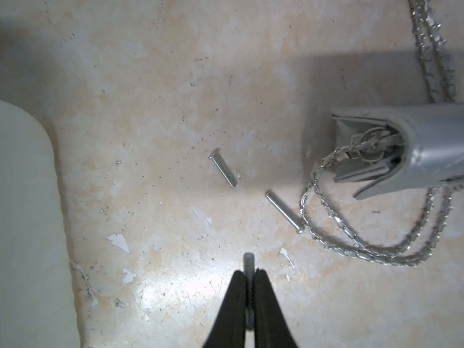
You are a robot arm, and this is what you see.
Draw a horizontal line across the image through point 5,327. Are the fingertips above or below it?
Above
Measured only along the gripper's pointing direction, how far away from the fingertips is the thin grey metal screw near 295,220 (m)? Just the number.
0.069
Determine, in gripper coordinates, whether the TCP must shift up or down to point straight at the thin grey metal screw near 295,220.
down
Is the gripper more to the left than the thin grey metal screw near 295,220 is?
Yep
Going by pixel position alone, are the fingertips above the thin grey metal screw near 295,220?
Nope
